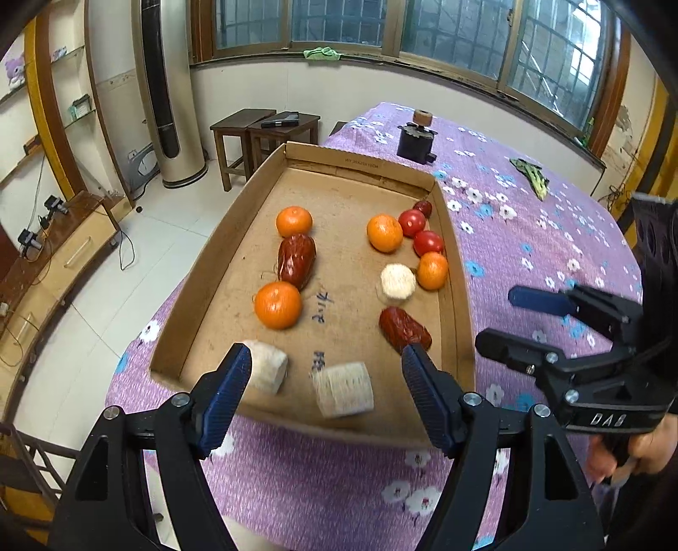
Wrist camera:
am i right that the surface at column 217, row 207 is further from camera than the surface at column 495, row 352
Yes.
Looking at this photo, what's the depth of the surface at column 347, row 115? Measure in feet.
4.2
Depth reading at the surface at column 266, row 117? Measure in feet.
4.2
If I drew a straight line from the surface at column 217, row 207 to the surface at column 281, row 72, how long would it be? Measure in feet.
3.0
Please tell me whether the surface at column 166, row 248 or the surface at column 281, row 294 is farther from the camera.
surface at column 166, row 248
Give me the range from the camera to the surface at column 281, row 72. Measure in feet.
3.9
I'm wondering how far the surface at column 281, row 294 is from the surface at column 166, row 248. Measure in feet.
4.6
